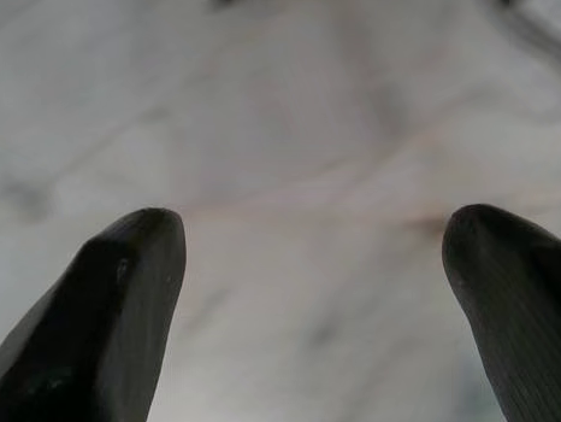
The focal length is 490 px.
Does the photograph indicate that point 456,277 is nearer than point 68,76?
Yes

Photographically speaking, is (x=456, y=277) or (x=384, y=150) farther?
(x=384, y=150)

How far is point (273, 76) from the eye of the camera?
2.743ft

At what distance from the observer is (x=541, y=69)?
32.06 inches

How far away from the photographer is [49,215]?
819mm

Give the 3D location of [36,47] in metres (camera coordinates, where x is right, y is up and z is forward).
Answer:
(-0.438, 0.293, 0.872)

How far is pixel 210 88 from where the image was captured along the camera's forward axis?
2.747 ft

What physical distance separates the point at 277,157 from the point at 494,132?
0.36 meters

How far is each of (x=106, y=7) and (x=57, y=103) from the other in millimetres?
196

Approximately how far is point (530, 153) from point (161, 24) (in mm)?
668

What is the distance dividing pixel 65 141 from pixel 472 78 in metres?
0.70

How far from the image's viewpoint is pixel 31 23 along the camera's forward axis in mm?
882

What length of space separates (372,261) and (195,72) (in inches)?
17.17

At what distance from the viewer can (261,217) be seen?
2.640 feet

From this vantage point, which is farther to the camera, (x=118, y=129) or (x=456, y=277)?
(x=118, y=129)

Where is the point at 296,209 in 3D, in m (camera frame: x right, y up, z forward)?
(0.027, 0.003, 0.805)

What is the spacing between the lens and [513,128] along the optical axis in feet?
2.65

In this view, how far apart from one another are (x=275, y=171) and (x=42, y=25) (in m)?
0.51

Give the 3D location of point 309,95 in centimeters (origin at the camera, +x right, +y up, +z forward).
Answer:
(5.0, 19.5, 82.8)

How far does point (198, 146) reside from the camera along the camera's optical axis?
2.700 feet

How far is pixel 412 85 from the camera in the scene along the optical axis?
2.694 feet
